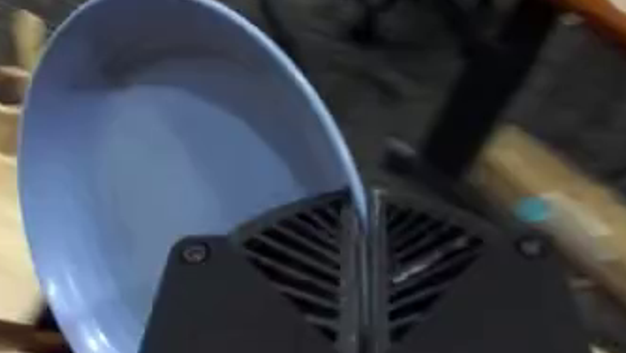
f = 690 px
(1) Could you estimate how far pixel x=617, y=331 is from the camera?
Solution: 220.4 cm
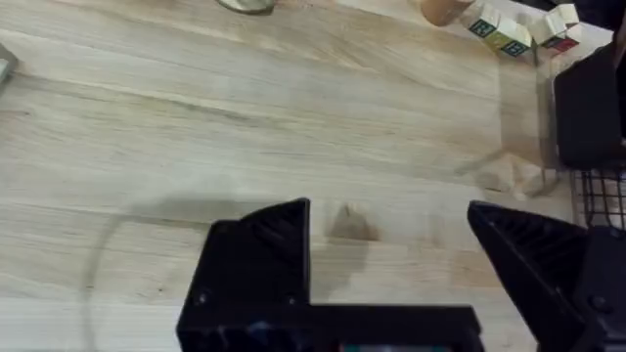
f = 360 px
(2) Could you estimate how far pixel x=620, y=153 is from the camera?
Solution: 43.6 cm
